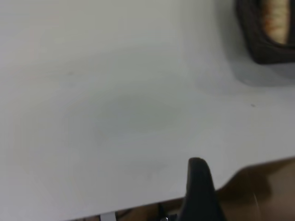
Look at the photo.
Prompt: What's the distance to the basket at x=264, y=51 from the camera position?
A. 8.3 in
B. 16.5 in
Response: B.

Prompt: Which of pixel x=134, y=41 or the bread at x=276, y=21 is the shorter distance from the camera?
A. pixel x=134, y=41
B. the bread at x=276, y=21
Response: B.

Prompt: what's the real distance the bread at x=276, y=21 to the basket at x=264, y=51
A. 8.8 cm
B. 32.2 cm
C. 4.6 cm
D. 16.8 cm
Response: C.

